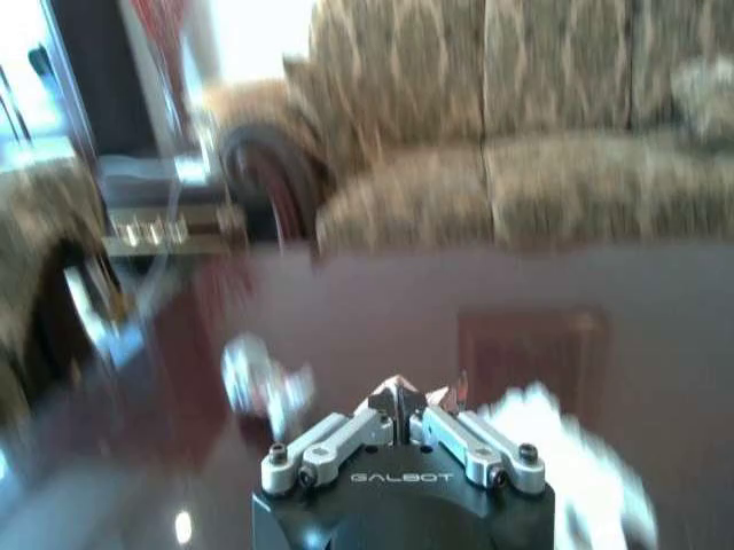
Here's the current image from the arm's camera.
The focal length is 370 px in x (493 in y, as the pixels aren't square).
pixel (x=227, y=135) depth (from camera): 120.2 cm
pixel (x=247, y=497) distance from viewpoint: 35.3 cm
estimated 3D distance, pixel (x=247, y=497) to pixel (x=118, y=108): 227.3 cm
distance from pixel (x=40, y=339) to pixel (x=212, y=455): 72.7 cm
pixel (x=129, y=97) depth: 209.0 cm
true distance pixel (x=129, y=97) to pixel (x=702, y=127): 260.0 cm
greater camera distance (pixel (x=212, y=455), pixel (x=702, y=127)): Pixel (x=702, y=127)
